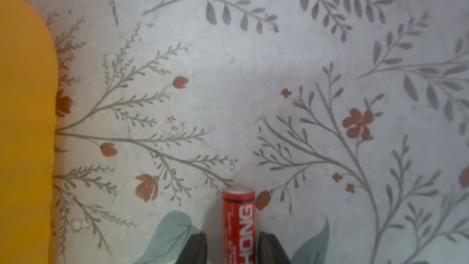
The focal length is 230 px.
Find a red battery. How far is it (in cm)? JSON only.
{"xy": [238, 212], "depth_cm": 8.7}
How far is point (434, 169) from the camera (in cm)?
9.5
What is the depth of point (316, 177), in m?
0.098
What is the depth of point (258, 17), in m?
0.103
